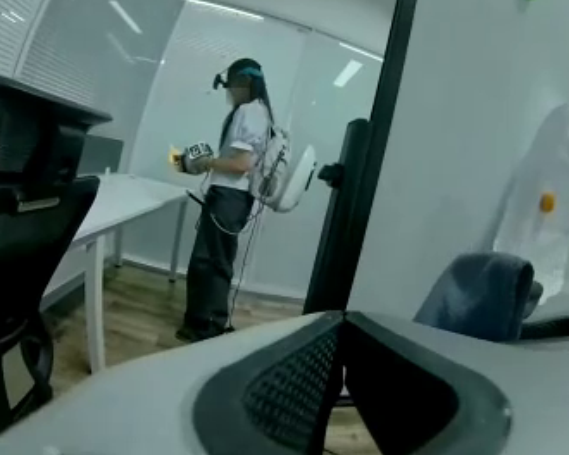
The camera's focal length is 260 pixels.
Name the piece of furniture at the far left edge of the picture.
It is a black office chair.
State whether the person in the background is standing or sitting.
The person is standing upright.
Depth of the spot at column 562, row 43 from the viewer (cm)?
21cm
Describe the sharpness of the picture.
The picture is rather soft and slightly blurry, with little fine detail.
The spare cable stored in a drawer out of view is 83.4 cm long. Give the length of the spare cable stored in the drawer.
83.4 cm
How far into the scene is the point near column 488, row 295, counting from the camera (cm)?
12cm
